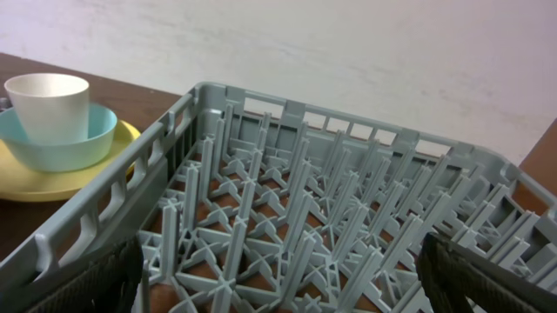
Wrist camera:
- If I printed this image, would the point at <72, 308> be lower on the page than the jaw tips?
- Yes.
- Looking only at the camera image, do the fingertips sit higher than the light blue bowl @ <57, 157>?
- No.
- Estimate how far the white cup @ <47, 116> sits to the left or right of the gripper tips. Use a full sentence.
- Relative to the jaws, the side-to-side position of the white cup @ <47, 116> is 25.1 centimeters left.
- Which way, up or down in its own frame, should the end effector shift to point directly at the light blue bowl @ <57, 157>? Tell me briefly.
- It's down in the gripper's frame.
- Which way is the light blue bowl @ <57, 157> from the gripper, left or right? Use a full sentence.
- To reach the light blue bowl @ <57, 157>, the hand has to go left.
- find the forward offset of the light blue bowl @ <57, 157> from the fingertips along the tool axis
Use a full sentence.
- The fingertips would draw even with the light blue bowl @ <57, 157> after a forward move of 20.1 centimeters.
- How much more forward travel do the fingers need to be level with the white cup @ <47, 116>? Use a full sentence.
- Looking down the gripper's axis, the fingertips are behind the white cup @ <47, 116> by 22.2 centimeters.
